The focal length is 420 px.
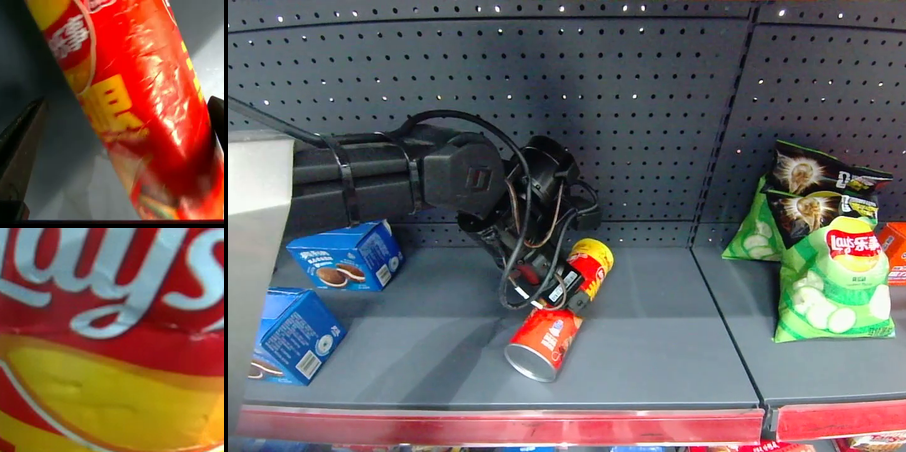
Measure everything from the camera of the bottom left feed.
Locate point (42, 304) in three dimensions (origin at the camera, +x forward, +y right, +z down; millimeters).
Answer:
(51, -9, -4)

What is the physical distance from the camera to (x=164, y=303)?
5.0 cm

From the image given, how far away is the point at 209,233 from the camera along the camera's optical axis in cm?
4.6

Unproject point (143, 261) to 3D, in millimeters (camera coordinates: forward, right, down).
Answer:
(47, 3, -9)

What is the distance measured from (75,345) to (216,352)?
18mm

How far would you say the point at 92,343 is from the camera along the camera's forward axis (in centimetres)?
5.3

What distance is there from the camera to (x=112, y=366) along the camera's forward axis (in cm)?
5.4

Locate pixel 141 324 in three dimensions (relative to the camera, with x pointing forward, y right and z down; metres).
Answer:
(0.051, 0.003, -0.002)

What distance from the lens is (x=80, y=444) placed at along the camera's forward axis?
0.199 ft

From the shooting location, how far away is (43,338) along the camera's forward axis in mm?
54

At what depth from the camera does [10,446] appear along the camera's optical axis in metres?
0.065

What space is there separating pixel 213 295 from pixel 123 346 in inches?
0.48

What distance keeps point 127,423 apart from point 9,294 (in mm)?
24

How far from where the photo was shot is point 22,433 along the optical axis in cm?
6.2

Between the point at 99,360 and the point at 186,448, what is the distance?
0.064 ft

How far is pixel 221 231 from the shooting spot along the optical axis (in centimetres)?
4.6
